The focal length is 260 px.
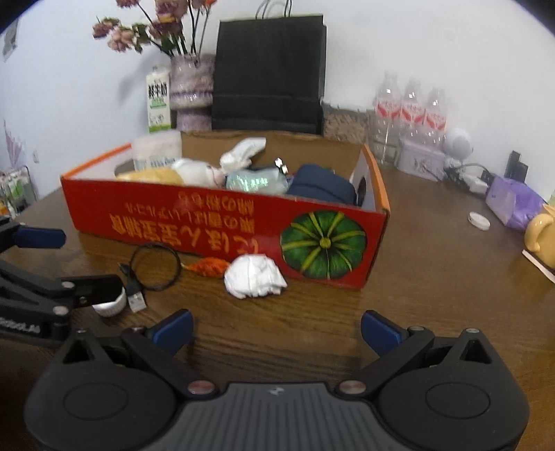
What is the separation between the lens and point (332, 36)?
46.0 centimetres

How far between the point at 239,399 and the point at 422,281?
8.31 inches

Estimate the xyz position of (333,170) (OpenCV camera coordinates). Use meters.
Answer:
(0.081, -0.117, 0.360)

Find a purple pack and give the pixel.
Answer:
[513, 201]

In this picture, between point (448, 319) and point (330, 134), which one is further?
point (330, 134)

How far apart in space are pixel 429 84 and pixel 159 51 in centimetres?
78.4

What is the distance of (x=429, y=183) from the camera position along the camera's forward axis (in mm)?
450

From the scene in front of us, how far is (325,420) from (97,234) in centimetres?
28.9

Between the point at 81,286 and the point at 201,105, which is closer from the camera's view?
the point at 81,286

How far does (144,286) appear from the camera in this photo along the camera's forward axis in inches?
7.21

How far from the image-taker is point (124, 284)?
18.4cm

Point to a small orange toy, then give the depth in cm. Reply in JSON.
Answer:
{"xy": [208, 266], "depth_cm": 19.6}

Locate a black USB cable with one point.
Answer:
(152, 267)

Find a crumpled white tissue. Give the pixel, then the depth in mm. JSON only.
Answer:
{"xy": [255, 275], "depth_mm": 176}

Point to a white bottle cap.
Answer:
[111,305]

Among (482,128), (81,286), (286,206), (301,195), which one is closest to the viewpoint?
(81,286)

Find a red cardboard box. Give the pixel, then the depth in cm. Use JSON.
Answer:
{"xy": [208, 222], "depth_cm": 18.5}

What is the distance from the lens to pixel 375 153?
0.49m

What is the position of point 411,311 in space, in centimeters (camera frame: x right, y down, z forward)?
(10.4, 4.8, 17.9)

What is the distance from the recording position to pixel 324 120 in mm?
503

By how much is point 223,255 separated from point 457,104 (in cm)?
67.4

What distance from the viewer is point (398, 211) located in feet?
1.06

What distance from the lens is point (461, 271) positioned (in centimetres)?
22.1
